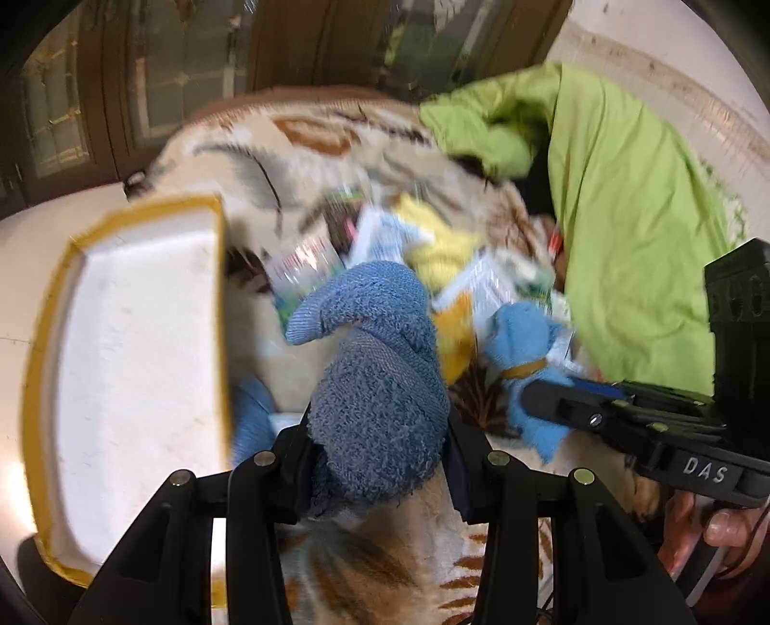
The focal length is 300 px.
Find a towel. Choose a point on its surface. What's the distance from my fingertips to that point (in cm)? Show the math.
Where the fingertips would meet: at (381, 403), depth ≈ 13.1 cm
Towel: at (380, 402), depth ≈ 8.6 cm
Forward = object depth − fingertip depth = 8.6 − 13.1 = -4.5 cm
Right of the fingertips ≈ 0.0 cm
Down from the fingertips ≈ -1.2 cm
Distance = √(forward² + right² + down²) = √((-4.5)² + 0.0² + (-1.2)²) = 4.7 cm
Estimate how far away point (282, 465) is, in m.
0.074
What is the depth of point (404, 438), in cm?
8.3
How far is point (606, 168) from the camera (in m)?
0.260
